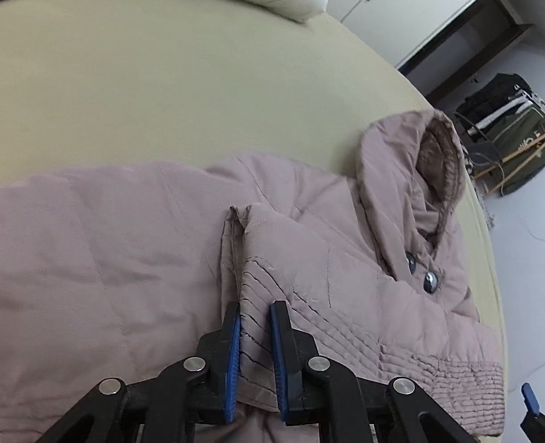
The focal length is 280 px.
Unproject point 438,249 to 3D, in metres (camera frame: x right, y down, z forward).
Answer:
(0.213, 0.032, 0.308)

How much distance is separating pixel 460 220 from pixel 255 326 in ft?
2.027

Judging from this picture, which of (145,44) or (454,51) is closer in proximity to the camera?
(145,44)

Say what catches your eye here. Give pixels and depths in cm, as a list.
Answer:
- bed [107, 99]: 19.9 cm
- coat [53, 274]: 10.5 cm

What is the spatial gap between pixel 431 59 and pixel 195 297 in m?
4.626

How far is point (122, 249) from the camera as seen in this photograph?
13.1 centimetres

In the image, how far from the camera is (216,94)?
0.898 ft

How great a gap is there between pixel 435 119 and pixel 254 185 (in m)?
0.351

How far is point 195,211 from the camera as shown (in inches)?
6.64

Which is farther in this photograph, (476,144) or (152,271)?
(476,144)

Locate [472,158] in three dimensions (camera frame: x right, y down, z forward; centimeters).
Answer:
(144.1, -47.5, 158.1)

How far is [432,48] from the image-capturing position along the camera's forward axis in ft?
10.151

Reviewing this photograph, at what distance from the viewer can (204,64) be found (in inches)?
11.45

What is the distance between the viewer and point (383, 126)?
13.56 inches

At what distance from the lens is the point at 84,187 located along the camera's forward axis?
0.437 feet

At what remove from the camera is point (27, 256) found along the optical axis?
0.099 metres

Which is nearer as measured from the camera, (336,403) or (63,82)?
(336,403)

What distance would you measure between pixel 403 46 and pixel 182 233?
1956mm
